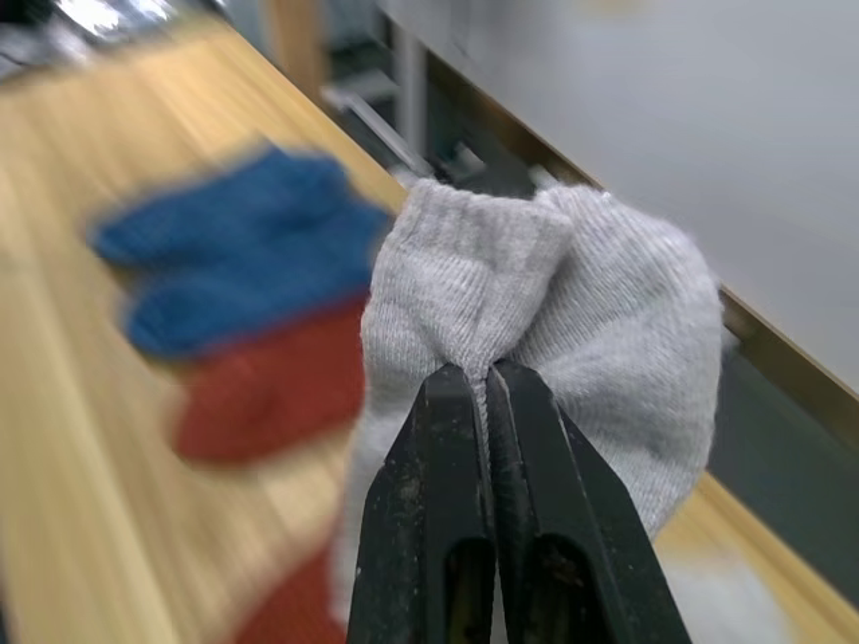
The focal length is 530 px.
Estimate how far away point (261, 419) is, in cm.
26.1
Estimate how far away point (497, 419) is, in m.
0.08
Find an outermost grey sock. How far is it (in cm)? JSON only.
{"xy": [466, 262], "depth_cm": 10.4}
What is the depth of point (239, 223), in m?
0.34
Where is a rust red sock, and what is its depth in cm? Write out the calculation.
Location: (278, 388)
Edges: (256, 337), (296, 441)
Apparent span = sqrt((296 - 256)^2 + (441 - 337)^2) = 111 px
Actual span: about 6.0 cm
Distance from the camera = focal length * actual span / apparent span = 530 * 6.0 / 111 = 28.6 cm
